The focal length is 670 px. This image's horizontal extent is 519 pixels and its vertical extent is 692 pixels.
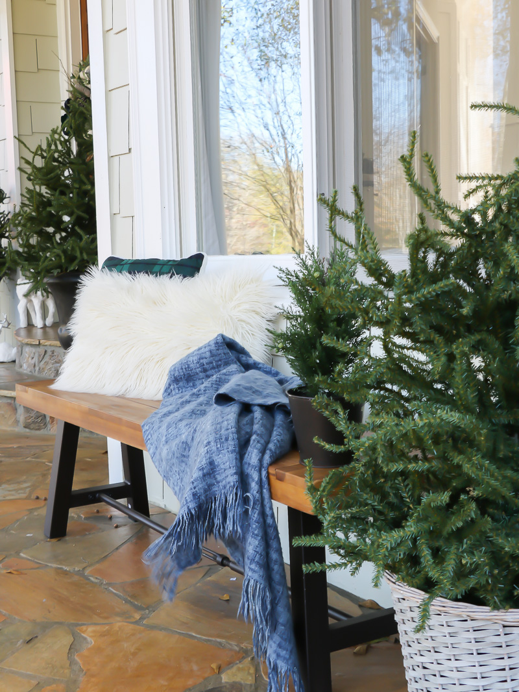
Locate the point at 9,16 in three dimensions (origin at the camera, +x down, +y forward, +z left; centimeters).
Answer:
(-237, 484, 180)

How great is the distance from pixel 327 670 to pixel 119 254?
1.96 meters

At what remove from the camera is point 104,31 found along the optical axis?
2.79 meters

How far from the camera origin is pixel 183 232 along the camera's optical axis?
8.70 ft

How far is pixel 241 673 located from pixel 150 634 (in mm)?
302

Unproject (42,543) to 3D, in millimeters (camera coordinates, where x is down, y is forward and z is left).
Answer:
(688, 2346, 756)

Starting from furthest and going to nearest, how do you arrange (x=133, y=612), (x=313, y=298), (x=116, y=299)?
1. (x=116, y=299)
2. (x=133, y=612)
3. (x=313, y=298)

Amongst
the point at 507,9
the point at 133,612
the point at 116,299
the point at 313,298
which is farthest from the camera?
the point at 116,299

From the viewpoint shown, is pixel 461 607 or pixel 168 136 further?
pixel 168 136

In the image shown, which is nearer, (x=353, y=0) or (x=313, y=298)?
(x=313, y=298)

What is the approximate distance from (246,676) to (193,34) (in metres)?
2.21

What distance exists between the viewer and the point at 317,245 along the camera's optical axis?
203cm

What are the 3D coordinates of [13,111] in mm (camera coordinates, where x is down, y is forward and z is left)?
(-1717, 4934, 1803)

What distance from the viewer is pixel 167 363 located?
2.05m

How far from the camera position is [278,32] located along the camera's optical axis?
7.21 ft

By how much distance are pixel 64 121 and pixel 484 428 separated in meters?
4.03

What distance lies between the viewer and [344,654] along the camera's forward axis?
65.5 inches

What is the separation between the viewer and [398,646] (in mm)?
1695

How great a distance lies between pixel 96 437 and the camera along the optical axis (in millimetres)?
3869

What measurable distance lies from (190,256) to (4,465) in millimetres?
1632

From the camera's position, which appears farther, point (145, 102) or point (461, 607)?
point (145, 102)

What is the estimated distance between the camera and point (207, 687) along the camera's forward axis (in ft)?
4.95

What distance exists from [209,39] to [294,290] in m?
1.65
